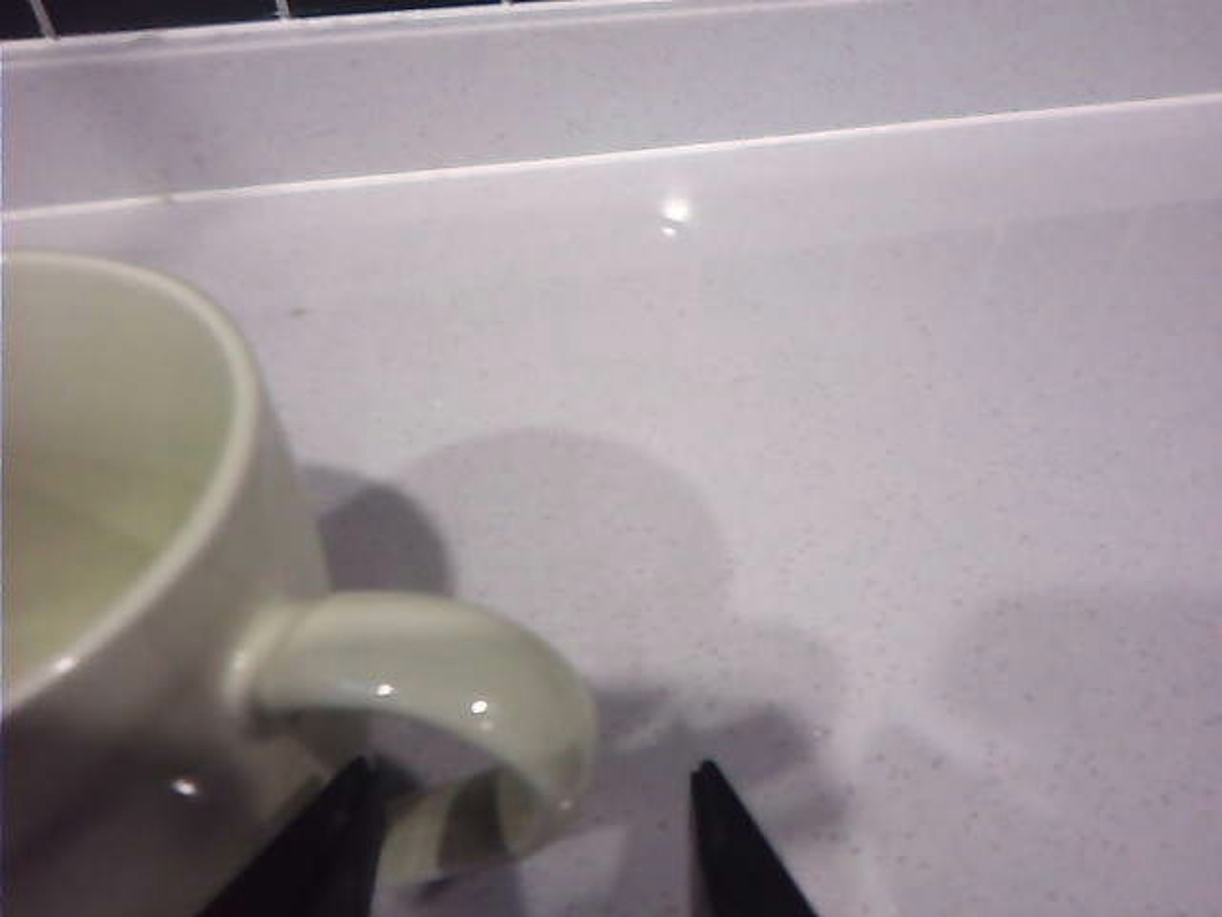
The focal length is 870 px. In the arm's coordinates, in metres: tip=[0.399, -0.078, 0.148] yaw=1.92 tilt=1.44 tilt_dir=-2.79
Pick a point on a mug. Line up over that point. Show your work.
Mug: pixel (115, 516)
Spot straight below the gripper: (540, 793)
Gap right in the picture ≈ -0.080 m
Gap up in the picture ≈ 0.058 m
Picture right, in the arm's axes = (cos(yaw), sin(yaw)) = (cos(1.92), sin(1.92)) = (-0.342, 0.940)
Picture up, in the arm's axes = (-sin(yaw), cos(yaw)) = (-0.940, -0.342)
Move = gap right · picture right + gap up · picture up = -0.080 · (-0.342, 0.940) + 0.058 · (-0.940, -0.342) = (-0.027, -0.095) m
Target = tip + move = (0.399, -0.078) + (-0.027, -0.095) = (0.372, -0.173) m
Distance to move = √((-0.027)² + (-0.095)²) = 0.099 m
Lined up before the move (within 0.02 m)? 0.099 ≥ 0.02, so no
